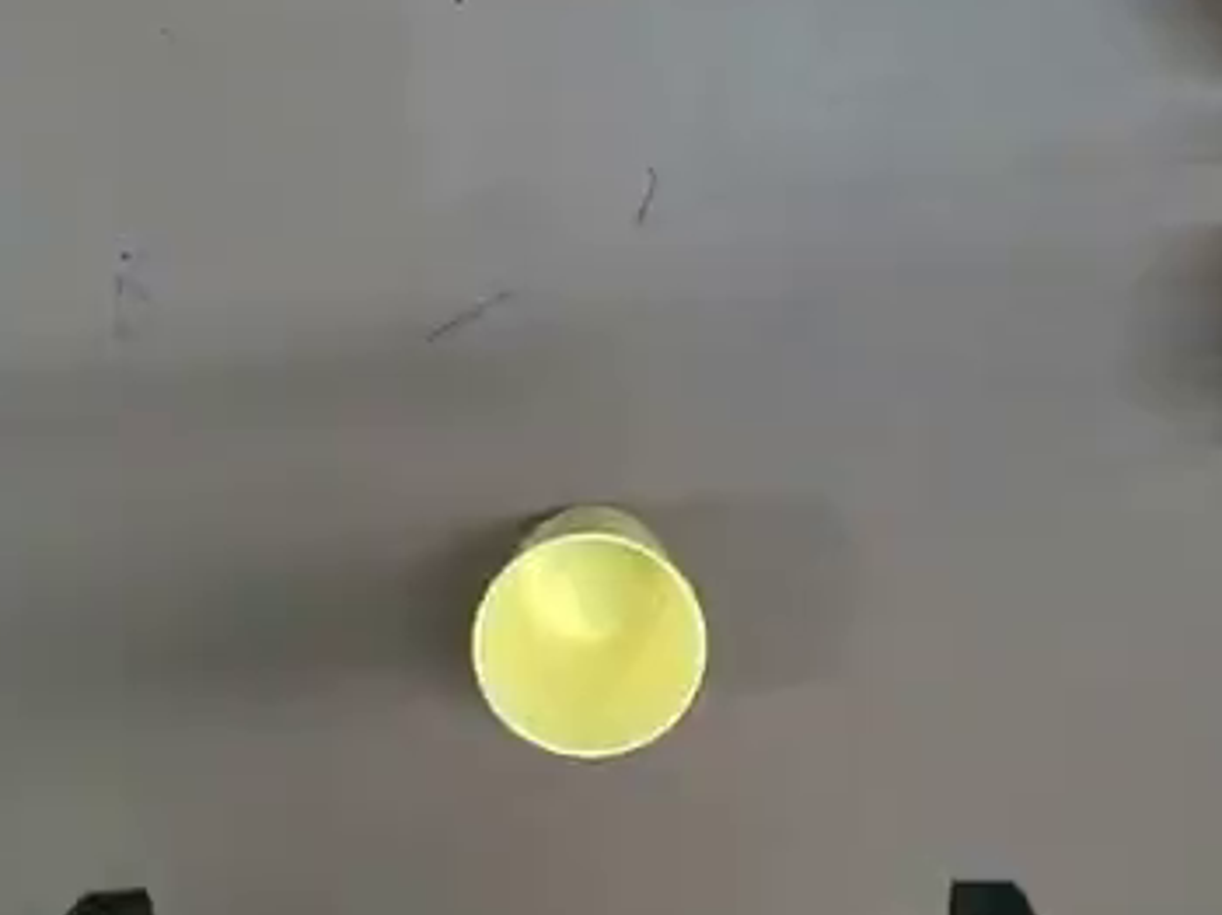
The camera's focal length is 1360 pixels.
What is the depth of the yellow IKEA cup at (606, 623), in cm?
45.3
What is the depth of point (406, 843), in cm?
54.0
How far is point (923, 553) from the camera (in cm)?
52.1
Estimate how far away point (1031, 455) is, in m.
0.515
